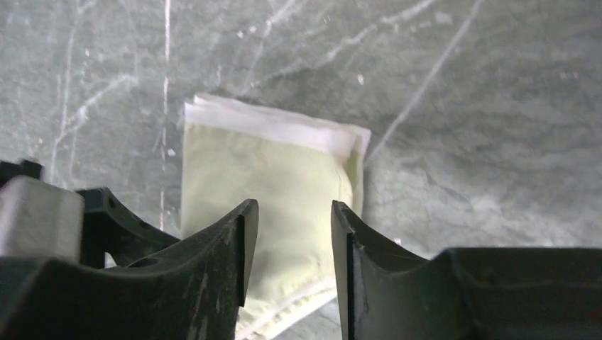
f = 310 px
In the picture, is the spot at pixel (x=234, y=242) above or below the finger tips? Below
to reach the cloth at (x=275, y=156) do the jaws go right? No
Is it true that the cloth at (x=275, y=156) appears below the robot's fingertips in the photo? No
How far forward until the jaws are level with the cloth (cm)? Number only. 7.3
